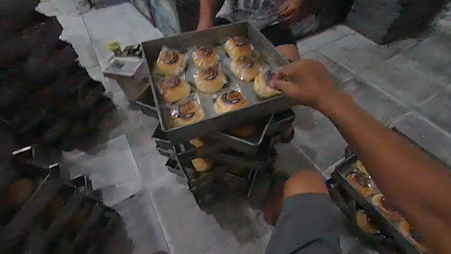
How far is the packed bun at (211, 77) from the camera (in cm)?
64.1
